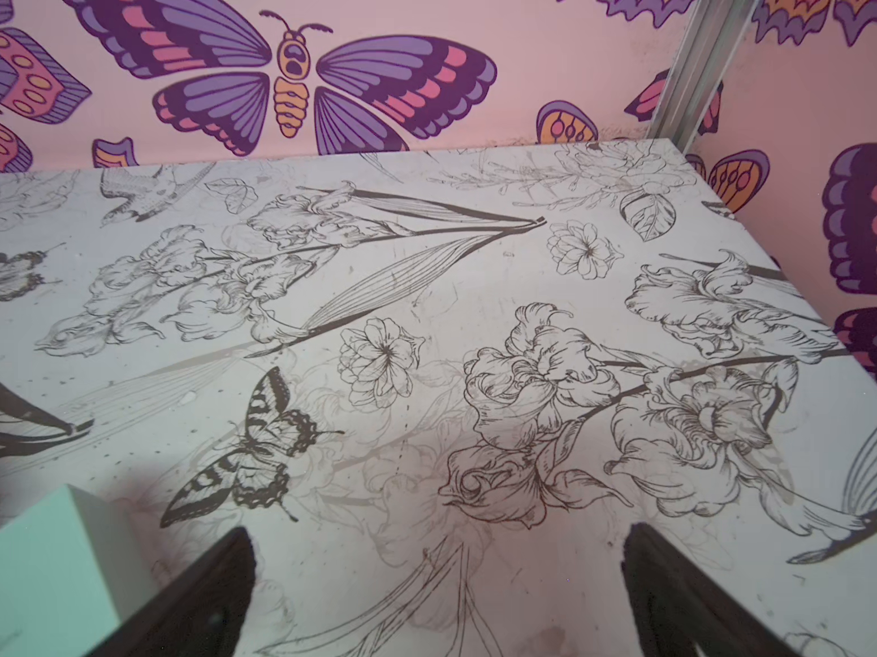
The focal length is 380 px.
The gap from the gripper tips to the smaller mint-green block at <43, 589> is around 0.155 m.
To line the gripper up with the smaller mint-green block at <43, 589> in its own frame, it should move 0.144 m left and 0.052 m down.
